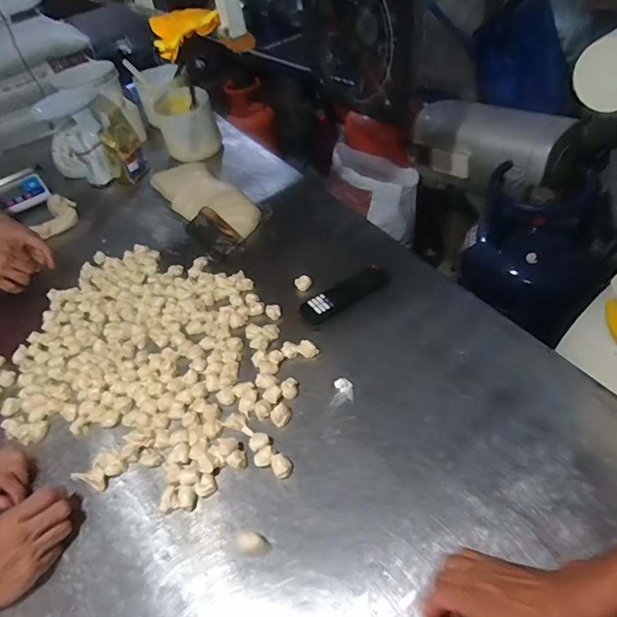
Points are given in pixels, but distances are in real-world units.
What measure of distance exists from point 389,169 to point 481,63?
15.68 inches

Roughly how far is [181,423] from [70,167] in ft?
3.190

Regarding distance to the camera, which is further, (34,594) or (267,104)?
(267,104)

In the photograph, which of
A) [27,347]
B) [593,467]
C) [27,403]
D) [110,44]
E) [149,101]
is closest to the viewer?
[593,467]

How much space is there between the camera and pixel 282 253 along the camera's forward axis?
2.981 feet

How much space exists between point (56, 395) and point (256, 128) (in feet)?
7.094

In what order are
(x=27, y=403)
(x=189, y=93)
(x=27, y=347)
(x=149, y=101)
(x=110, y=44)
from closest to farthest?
(x=27, y=403)
(x=27, y=347)
(x=189, y=93)
(x=149, y=101)
(x=110, y=44)

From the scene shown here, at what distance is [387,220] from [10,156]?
3.769 ft

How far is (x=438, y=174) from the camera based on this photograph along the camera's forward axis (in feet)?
4.503

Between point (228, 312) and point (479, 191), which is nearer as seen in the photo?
point (228, 312)

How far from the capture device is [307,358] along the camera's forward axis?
723mm

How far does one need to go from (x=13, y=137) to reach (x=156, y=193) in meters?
0.659

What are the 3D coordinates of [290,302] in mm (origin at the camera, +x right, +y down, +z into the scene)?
(-32, -10, 813)

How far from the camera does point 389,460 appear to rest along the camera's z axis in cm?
59.1

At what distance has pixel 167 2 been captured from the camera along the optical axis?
1.025m

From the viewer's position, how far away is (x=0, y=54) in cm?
167.7

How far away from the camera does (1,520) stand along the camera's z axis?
537mm

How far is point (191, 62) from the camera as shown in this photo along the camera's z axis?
232.4cm

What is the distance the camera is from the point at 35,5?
6.030 feet

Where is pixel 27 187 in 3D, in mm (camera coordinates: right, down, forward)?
(-733, -314, 1195)

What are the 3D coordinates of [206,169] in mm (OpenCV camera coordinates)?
(-260, -357, 1177)

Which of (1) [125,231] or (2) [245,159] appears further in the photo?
(2) [245,159]

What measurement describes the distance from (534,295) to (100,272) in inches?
36.54
